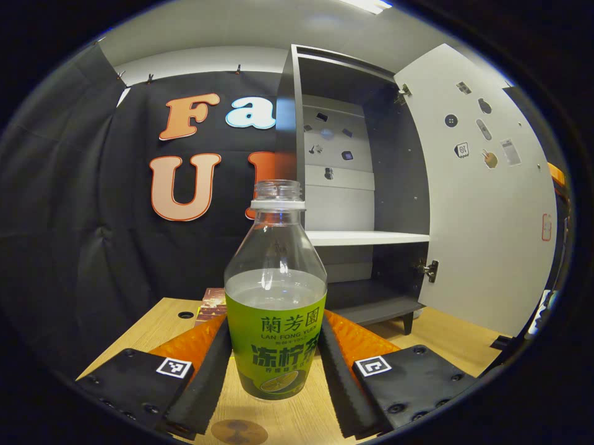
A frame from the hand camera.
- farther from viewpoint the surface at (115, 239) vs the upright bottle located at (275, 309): surface at (115, 239)
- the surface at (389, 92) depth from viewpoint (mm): 508
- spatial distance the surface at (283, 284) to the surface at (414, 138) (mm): 606
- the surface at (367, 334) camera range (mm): 98
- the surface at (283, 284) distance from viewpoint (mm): 98
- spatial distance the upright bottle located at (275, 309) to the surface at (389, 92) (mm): 802
